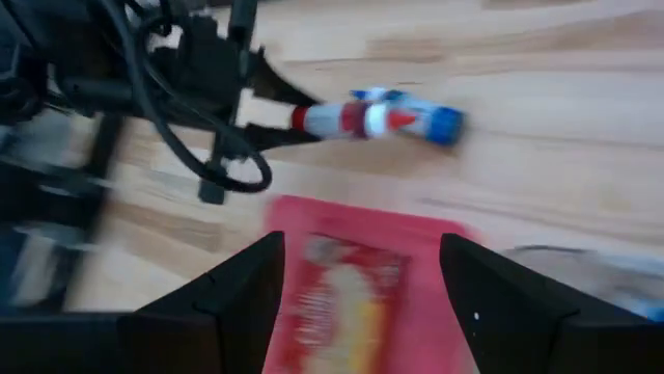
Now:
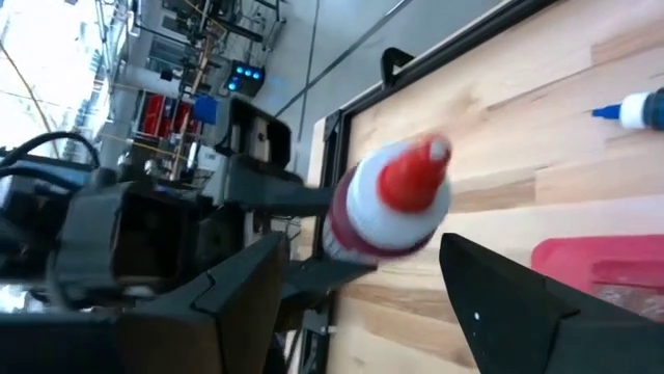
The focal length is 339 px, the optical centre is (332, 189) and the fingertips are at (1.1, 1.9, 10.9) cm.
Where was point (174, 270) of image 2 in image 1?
out of view
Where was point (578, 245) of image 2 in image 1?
[306, 205]
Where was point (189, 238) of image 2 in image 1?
out of view
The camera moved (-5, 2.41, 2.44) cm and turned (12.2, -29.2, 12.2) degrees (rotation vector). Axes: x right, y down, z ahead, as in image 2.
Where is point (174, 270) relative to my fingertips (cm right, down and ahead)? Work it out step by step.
Match in image 1: out of view, so can't triangulate
Depth ~ 18.5 cm
Right of the camera = (x - centre x) * depth / focal length = (174 - 332) * 18.5 / 339 = -8.6 cm
Down from the camera = (y - centre y) * depth / focal length = (270 - 189) * 18.5 / 339 = 4.4 cm
From the fingertips = (right, down, depth) - fingertips = (-8.6, 4.4, 18.5) - (1.1, 1.9, 10.9) = (-9.7, 2.5, 7.6) cm
Between the fingers? no
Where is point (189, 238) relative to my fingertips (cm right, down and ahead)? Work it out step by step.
Match in image 1: out of view, so can't triangulate
Depth ~ 19.1 cm
Right of the camera = (x - centre x) * depth / focal length = (189 - 332) * 19.1 / 339 = -8.1 cm
Down from the camera = (y - centre y) * depth / focal length = (238 - 189) * 19.1 / 339 = 2.8 cm
From the fingertips = (right, down, depth) - fingertips = (-8.1, 2.8, 19.1) - (1.1, 1.9, 10.9) = (-9.2, 0.9, 8.2) cm
Between the fingers? no
